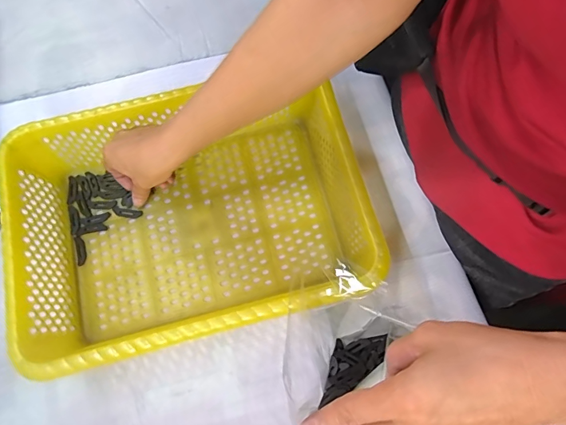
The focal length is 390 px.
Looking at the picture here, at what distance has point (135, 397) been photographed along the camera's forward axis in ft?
1.387

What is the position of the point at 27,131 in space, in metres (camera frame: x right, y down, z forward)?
(-0.268, -0.085, 0.413)

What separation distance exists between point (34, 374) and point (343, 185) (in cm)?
34.1

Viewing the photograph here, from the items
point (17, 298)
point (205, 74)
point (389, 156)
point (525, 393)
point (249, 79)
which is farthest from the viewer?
point (205, 74)

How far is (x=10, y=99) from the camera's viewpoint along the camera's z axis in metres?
0.523

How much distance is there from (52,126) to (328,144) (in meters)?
0.296

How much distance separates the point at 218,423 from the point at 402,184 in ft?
1.109

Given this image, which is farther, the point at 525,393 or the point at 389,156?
the point at 389,156

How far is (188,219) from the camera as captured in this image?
47.5cm

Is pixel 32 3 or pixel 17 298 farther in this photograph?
pixel 32 3

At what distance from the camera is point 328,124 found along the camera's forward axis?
42.1cm

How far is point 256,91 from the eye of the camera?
1.095ft

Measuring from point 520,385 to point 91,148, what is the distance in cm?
45.9

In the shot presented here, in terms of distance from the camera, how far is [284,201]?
476mm

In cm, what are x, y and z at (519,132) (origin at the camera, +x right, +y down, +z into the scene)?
(17.0, -5.7, 28.1)

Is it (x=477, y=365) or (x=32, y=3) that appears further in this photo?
(x=32, y=3)

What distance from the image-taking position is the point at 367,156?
49.0cm

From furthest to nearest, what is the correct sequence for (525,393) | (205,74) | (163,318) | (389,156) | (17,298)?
(205,74), (389,156), (163,318), (17,298), (525,393)

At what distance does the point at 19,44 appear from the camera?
1.797 ft

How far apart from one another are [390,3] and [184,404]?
419 millimetres

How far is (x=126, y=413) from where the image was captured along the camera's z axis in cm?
41.8

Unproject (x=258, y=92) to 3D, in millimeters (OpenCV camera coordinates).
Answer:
(-21, -102, 334)

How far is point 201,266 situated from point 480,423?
1.065ft
